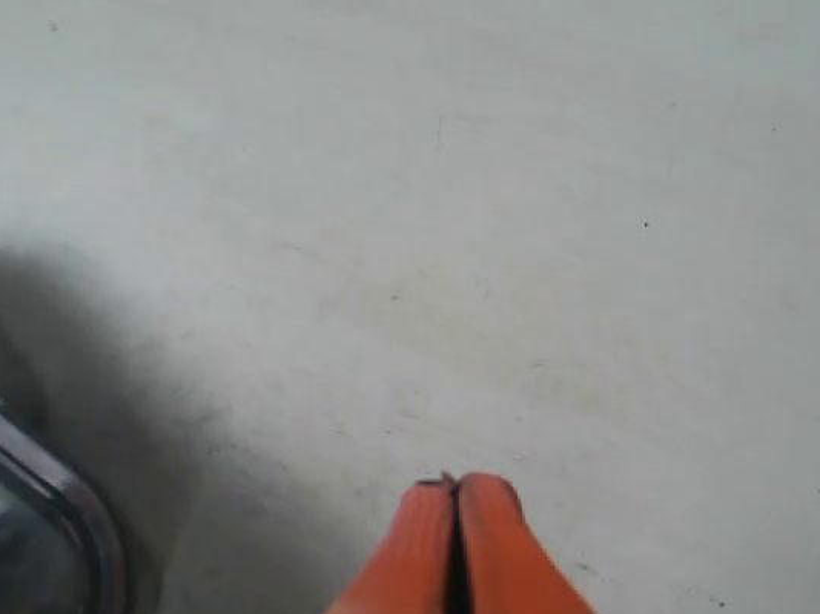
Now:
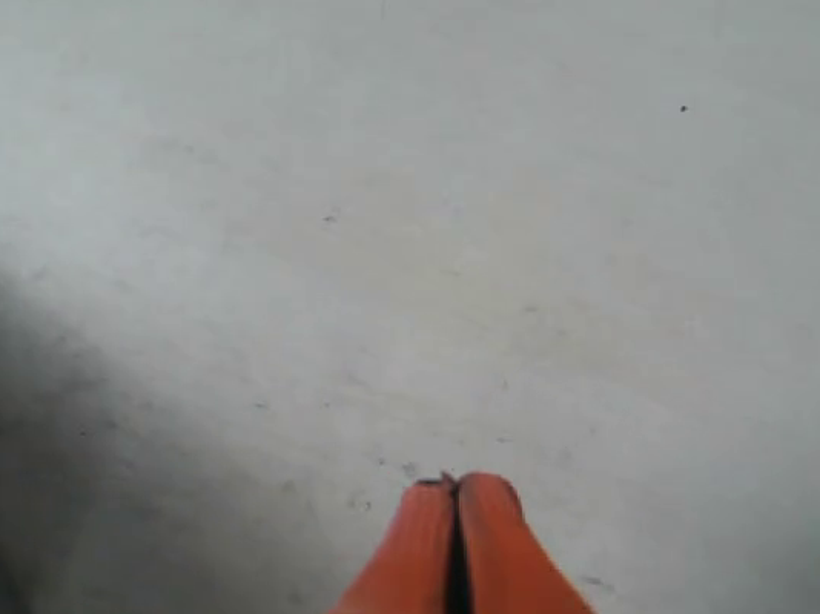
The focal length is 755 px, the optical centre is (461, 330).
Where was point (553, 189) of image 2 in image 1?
[555, 280]
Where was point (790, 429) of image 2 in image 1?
[728, 454]
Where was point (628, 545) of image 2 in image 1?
[611, 540]
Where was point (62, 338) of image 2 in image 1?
[198, 381]
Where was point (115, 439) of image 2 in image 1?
[233, 456]
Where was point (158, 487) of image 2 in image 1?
[263, 491]
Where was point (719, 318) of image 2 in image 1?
[675, 373]
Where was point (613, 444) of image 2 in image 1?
[599, 463]
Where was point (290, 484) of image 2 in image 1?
[361, 490]
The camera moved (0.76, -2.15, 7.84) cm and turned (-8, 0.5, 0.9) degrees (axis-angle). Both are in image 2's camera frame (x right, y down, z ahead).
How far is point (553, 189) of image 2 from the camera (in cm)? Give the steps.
In image 1: (555, 280)
Lens distortion: small
Without the rotation = (555, 280) rotated by (8, -0.5, -0.9) degrees = (548, 171)
Disparity in y = 171 - 189 = -18 px
Pixels from centre = 171 - 330 = -159 px
Depth = (focal length * move down - pixels from centre * move ahead) / disparity = (755 * (-2.15) - (-159) * 7.84) / (-18) = (-1623.25 - (-1246.56)) / (-18) = -376.69 / (-18) = 20.9 cm
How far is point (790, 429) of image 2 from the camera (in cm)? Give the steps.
In image 1: (728, 454)
Lens distortion: small
Without the rotation = (728, 454) rotated by (8, -0.5, -0.9) degrees = (718, 343)
Disparity in y = 343 - 429 = -86 px
Pixels from centre = 343 - 330 = 13 px
Depth = (focal length * move down - pixels from centre * move ahead) / disparity = (755 * (-2.15) - 13 * 7.84) / (-86) = (-1623.25 - 101.92) / (-86) = -1725.17 / (-86) = 20.1 cm
